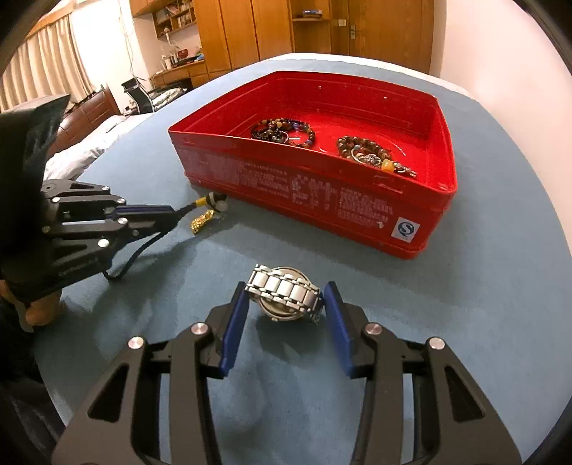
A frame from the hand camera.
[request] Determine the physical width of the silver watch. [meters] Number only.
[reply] 0.040
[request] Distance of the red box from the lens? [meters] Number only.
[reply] 0.124
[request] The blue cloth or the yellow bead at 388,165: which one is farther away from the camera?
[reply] yellow bead
